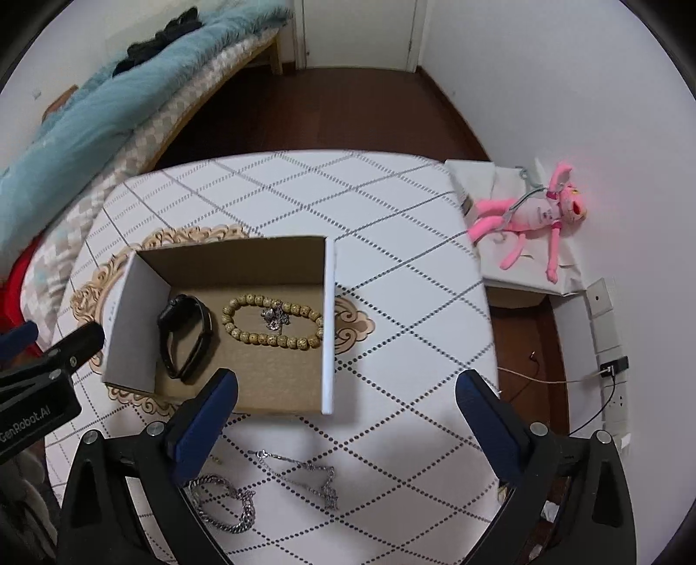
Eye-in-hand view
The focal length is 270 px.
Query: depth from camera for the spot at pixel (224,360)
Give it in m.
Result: Approx. 0.211 m.
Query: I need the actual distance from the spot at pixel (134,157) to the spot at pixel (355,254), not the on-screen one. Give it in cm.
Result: Approx. 53.8 cm.
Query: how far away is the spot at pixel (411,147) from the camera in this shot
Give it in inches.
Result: Approx. 40.7 in.
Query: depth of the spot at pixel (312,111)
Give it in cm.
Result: Approx. 114.3 cm.
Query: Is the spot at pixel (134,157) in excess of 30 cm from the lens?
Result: Yes.
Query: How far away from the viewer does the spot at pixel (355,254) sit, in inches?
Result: Approx. 10.2 in.
